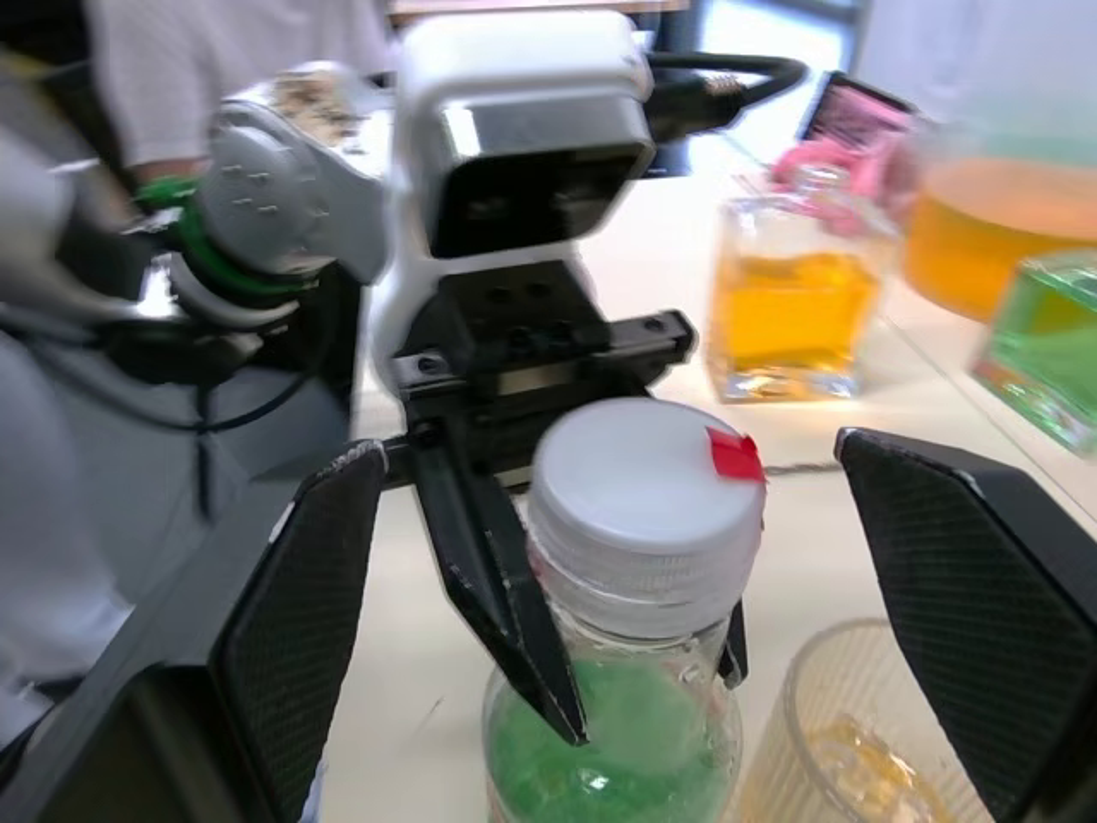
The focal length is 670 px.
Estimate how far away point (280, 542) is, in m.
0.067
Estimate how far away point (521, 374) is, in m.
0.150
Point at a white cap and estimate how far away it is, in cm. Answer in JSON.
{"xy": [645, 539], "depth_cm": 9.4}
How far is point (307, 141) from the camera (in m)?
0.214
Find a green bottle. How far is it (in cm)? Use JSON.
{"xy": [1037, 360], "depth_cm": 40.3}
